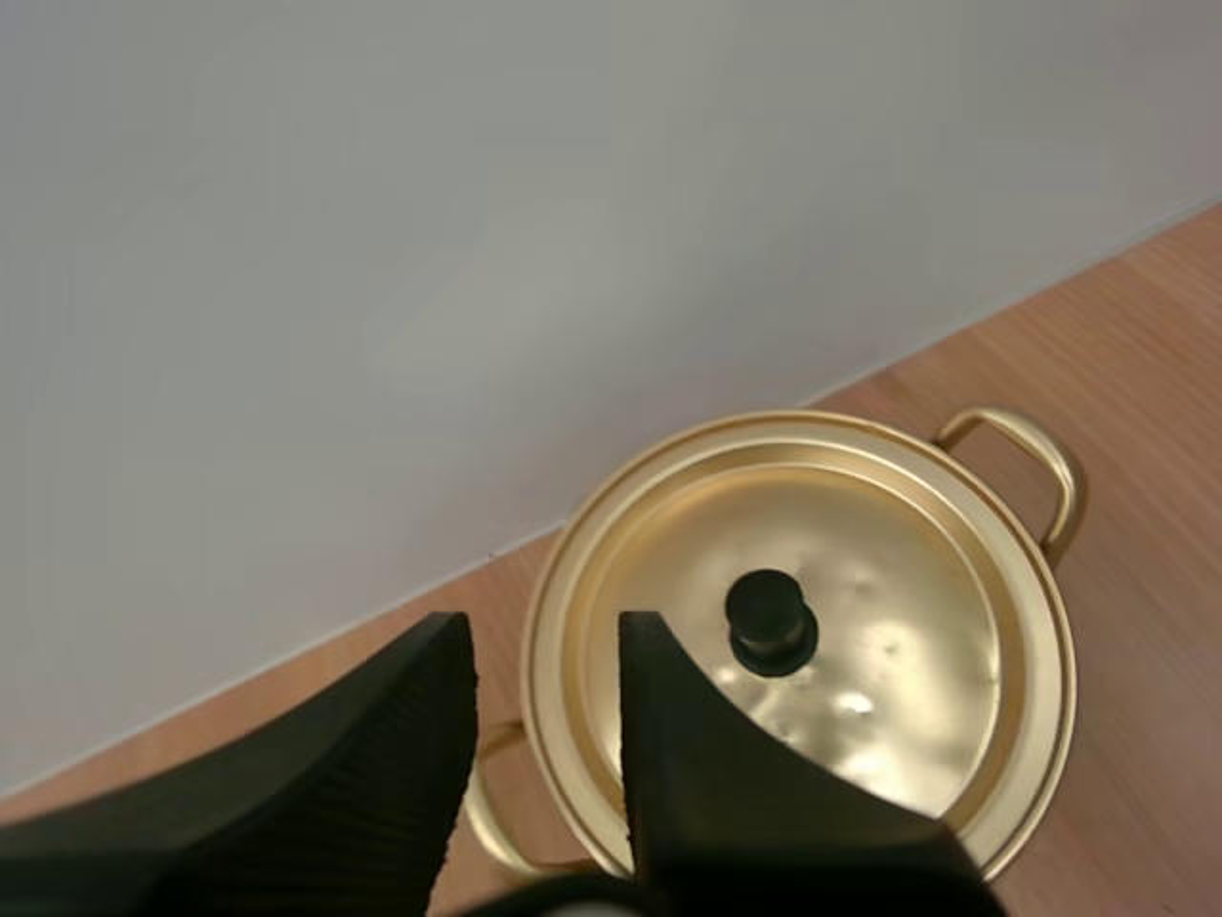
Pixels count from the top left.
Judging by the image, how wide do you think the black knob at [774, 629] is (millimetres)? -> 23
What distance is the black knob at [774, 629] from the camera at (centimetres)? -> 21.1
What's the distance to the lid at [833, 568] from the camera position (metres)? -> 0.241
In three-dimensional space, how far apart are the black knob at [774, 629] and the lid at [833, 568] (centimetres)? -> 4.1
